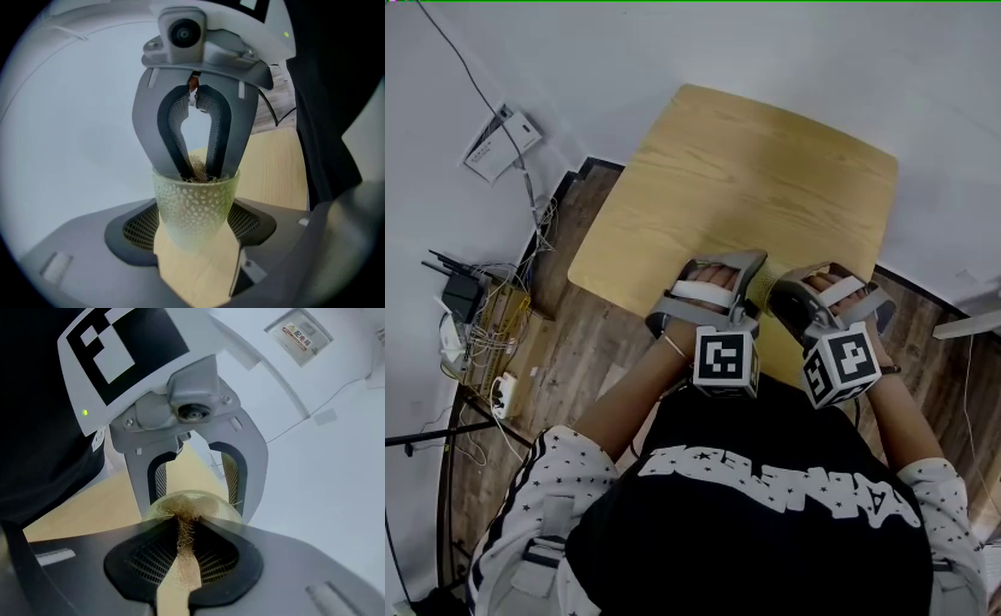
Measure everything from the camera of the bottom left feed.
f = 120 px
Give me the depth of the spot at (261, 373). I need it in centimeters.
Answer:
87.8
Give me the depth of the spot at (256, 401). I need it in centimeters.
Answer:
98.2
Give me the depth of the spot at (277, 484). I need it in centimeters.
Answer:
72.7
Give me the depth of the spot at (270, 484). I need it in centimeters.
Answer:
77.8
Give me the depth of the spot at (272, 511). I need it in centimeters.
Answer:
58.9
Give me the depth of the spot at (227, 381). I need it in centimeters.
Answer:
104.4
